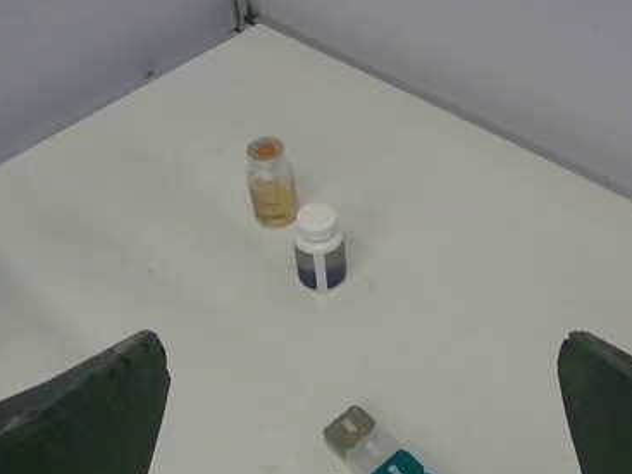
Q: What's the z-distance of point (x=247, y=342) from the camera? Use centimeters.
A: 65.4 cm
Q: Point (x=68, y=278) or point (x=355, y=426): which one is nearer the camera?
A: point (x=355, y=426)
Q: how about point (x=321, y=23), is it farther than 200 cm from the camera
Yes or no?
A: no
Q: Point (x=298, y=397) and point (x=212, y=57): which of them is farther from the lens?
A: point (x=212, y=57)
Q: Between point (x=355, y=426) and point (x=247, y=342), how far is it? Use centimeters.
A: 15.0 cm
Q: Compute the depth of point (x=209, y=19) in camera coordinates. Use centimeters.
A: 110.6 cm
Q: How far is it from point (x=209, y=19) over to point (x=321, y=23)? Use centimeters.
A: 19.6 cm
